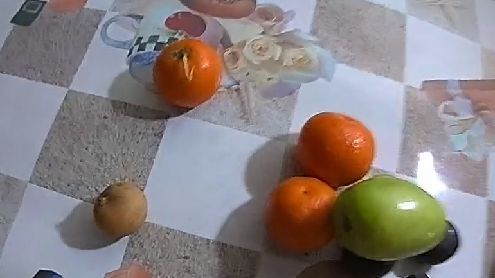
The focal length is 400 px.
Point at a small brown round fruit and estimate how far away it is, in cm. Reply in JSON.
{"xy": [119, 208], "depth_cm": 17.6}
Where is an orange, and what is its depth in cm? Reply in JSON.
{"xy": [298, 208], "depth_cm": 17.1}
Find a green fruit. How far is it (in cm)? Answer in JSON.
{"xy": [384, 217], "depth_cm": 14.5}
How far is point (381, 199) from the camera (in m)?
0.148
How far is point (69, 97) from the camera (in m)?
0.220
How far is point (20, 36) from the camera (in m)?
0.235
